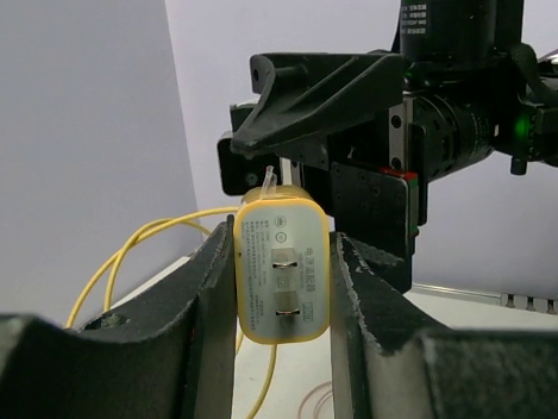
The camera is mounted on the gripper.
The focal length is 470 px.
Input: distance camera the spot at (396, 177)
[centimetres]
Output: 21 cm
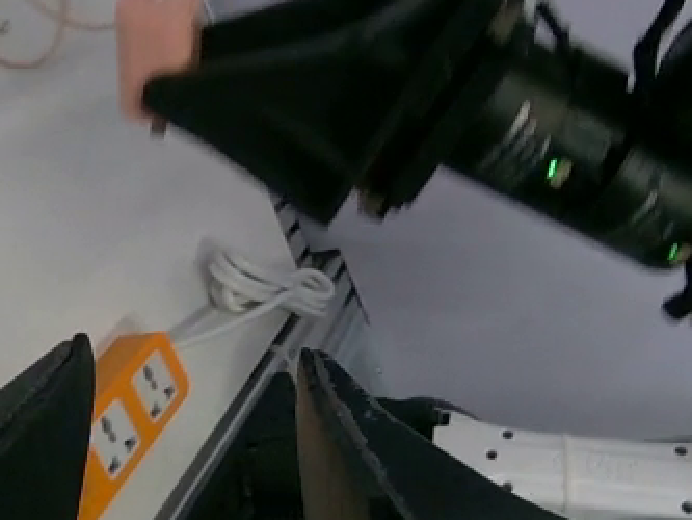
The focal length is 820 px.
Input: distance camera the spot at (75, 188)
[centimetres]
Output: 49 cm
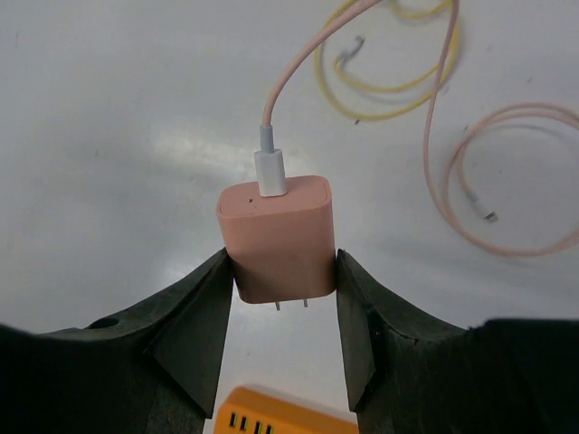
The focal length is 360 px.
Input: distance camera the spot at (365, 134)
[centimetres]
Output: 30 cm
